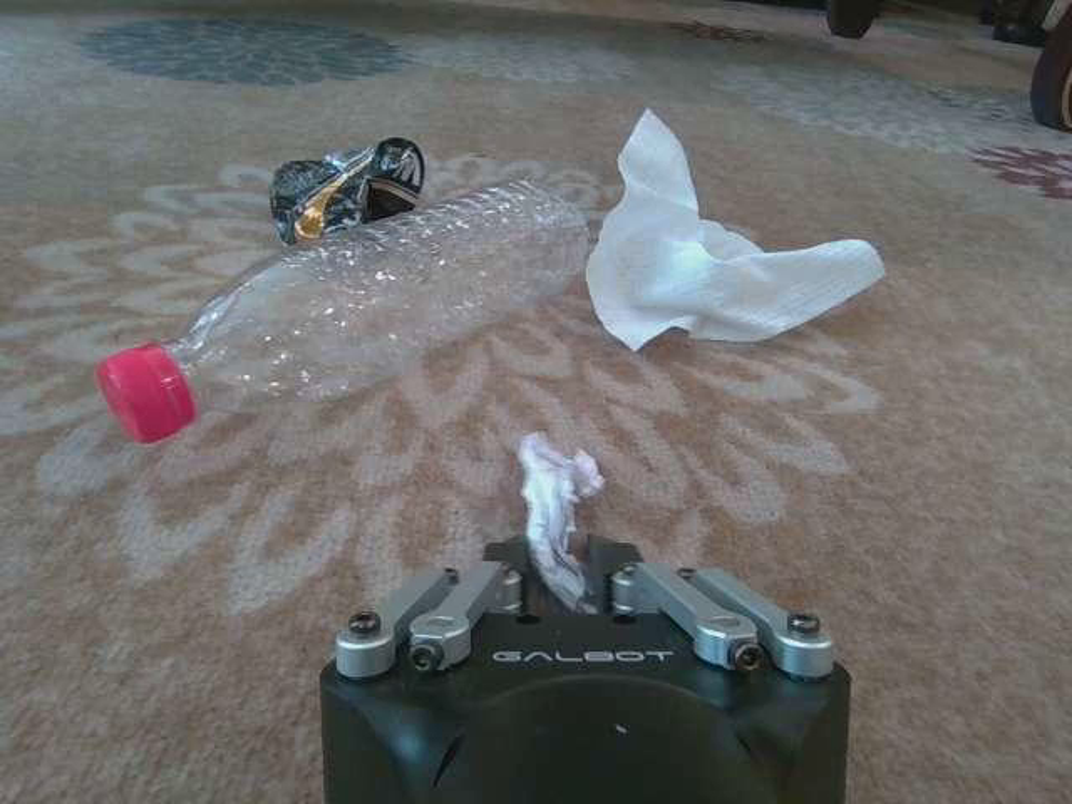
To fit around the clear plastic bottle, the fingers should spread 6.3 centimeters.
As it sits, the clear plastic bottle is 5.6 centimeters tall.
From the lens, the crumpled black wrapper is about 37.8 centimeters away.
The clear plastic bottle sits 25.3 centimeters from the camera.
